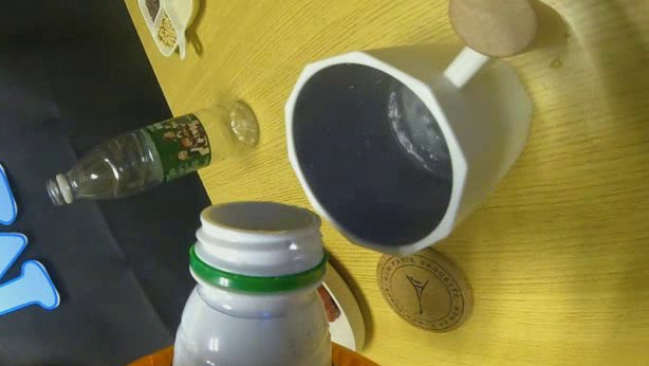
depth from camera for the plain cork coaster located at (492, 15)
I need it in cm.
6.1 cm
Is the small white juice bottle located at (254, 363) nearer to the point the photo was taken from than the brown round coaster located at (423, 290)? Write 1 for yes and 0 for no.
1
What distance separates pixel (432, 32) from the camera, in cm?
18.3 cm
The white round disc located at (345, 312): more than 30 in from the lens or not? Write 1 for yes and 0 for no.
0
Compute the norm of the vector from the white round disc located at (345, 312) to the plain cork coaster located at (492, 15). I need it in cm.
34.5 cm
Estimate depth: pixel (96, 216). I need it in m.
0.549 m
